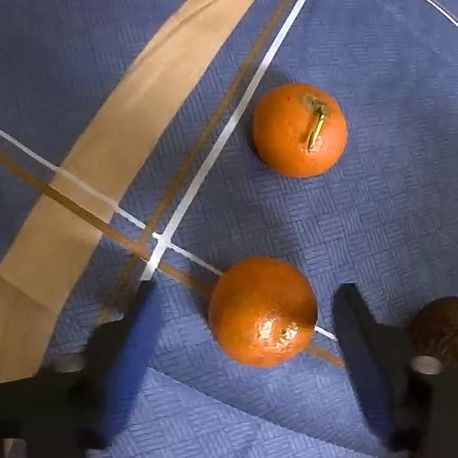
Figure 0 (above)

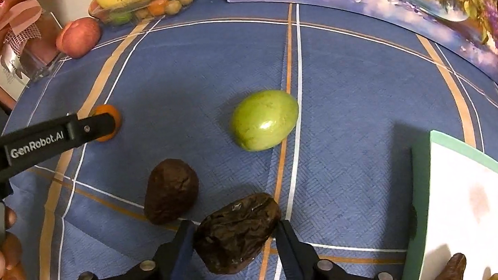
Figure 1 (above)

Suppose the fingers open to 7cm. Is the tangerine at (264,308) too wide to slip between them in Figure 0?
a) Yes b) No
b

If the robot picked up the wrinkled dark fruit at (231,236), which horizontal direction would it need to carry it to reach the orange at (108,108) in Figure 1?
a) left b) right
a

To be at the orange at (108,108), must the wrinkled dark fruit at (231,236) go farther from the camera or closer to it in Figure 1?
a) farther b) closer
a

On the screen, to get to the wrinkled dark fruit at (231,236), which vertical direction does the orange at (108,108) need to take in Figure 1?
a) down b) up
a

